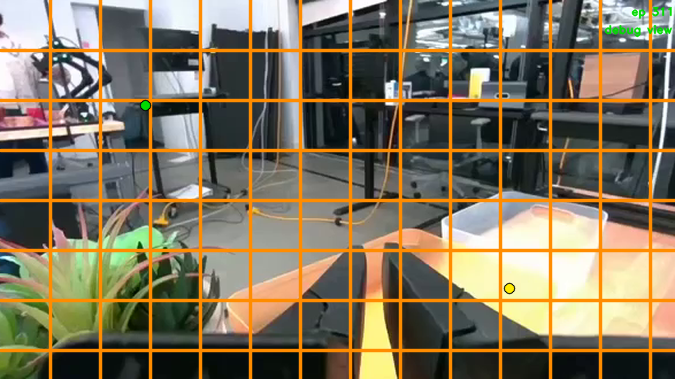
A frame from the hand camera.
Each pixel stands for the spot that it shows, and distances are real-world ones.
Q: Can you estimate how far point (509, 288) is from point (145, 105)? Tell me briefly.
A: ~3.03 m
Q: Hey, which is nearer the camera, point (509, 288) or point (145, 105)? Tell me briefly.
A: Looks like point (509, 288).
